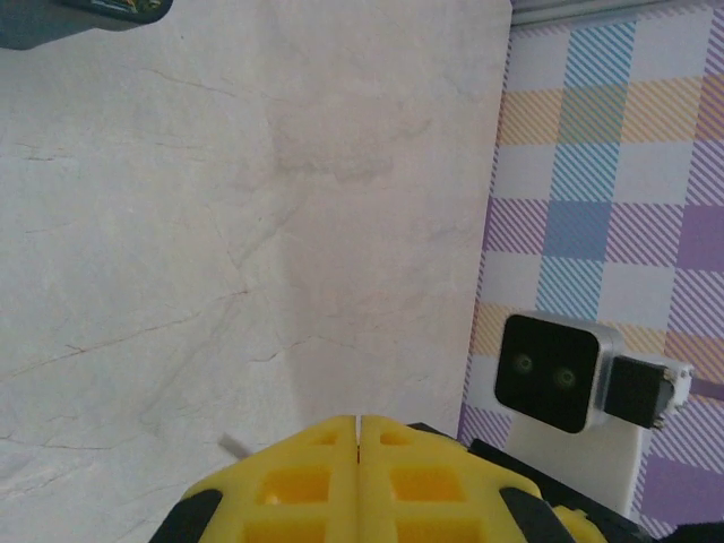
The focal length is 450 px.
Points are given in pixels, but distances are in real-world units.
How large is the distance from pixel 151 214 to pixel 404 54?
11.40 inches

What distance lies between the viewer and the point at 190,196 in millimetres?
227

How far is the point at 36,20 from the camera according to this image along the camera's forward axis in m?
0.122

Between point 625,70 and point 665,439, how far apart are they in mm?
526

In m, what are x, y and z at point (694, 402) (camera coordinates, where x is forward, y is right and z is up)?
(0.588, 0.453, -0.173)

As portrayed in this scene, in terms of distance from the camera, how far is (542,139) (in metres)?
0.698

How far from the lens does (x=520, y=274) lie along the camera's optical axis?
2.338 feet

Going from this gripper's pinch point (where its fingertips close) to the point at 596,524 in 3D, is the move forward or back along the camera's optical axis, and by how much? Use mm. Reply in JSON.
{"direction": "forward", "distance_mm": 52}

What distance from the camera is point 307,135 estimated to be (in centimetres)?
29.8

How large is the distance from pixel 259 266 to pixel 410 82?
0.819ft

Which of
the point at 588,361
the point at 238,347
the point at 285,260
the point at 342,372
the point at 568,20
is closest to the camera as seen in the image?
the point at 588,361

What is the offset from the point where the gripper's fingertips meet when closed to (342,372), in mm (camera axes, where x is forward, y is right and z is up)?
(281, -12, -49)

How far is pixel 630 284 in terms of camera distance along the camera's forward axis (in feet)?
2.080

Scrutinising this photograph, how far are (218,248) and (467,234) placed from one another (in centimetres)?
43.1

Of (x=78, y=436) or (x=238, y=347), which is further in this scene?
(x=238, y=347)

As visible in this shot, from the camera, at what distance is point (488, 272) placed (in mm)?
739

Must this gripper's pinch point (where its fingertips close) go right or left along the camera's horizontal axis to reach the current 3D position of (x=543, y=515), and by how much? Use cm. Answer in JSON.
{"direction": "right", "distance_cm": 2.4}

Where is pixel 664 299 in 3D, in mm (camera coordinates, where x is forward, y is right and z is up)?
(612, 430, -37)

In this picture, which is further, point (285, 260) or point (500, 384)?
point (285, 260)

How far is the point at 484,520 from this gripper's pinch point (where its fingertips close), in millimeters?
40

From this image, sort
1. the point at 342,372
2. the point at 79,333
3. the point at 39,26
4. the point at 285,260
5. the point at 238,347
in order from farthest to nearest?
the point at 342,372 → the point at 285,260 → the point at 238,347 → the point at 79,333 → the point at 39,26

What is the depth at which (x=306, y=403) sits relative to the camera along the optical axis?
33.5 cm

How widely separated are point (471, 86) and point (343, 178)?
0.308 meters

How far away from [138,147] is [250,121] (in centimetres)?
7.3

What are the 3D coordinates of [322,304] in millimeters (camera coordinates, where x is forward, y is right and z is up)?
(339, -25, -24)

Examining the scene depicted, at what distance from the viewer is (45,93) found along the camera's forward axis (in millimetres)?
166

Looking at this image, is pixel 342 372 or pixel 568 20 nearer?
pixel 342 372
